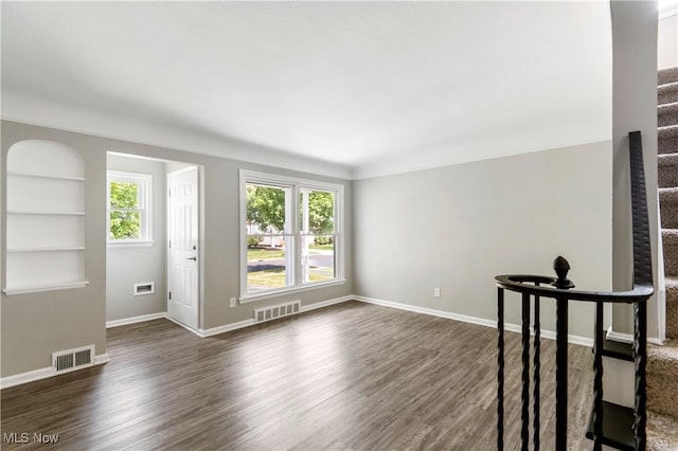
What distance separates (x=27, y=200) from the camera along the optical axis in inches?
110

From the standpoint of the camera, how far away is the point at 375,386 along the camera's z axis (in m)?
2.57

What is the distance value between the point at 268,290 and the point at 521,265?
348cm

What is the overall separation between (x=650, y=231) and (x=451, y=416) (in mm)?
1662

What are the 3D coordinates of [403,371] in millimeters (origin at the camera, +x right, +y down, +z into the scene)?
(594, 1350, 2865)

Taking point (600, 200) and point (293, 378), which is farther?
point (600, 200)

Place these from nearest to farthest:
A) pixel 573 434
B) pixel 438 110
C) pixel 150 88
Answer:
pixel 573 434 < pixel 150 88 < pixel 438 110

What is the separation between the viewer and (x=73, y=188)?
3.04m

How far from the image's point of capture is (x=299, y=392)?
249cm

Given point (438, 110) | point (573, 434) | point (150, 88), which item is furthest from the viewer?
point (438, 110)

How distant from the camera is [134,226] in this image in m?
4.56

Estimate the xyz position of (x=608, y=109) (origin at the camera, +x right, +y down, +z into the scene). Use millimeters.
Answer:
(2714, -1168, 3111)

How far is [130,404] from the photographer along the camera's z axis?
7.60 feet

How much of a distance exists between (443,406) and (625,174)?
190cm

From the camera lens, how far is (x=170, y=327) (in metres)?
4.19

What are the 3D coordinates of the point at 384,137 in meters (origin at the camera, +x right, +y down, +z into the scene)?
(0.58, -1.15, 4.01)

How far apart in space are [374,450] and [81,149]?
3640 mm

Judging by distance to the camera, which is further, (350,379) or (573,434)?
(350,379)

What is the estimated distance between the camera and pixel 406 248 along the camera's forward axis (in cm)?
510

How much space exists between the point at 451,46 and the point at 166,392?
333 centimetres

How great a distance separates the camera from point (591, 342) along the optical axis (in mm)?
3514

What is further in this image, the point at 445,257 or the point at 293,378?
the point at 445,257

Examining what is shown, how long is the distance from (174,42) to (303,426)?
263 centimetres
